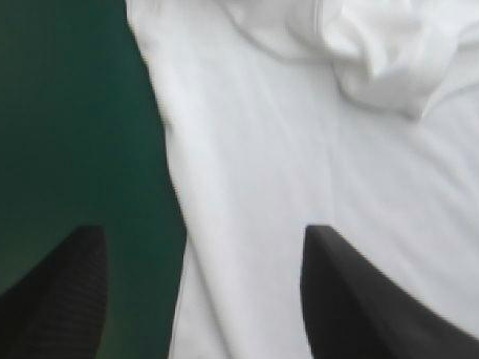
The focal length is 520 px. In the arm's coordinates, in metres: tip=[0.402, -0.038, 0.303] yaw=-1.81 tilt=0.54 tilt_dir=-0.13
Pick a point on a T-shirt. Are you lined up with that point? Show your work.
T-shirt: pixel (301, 25)
Going straight down, the gripper lands at: (228, 231)
Gap right in the image ~ 0.054 m
Gap up in the image ~ 0.138 m
Image right, in the arm's axes = (cos(yaw), sin(yaw)) = (cos(-1.81), sin(-1.81)) = (-0.237, -0.972)
Image up, in the arm's axes = (-sin(yaw), cos(yaw)) = (0.972, -0.237)
Move = gap right * image right + gap up * image up = 0.054 * (-0.237, -0.972) + 0.138 * (0.972, -0.237) = (0.121, -0.085) m
New position = tip + move = (0.402, -0.038) + (0.121, -0.085) = (0.523, -0.123) m
Distance to move = sqrt(0.121**2 + (-0.085)**2) = 0.148 m
Lined up (within 0.02 m)? 0.148 >= 0.02, so no
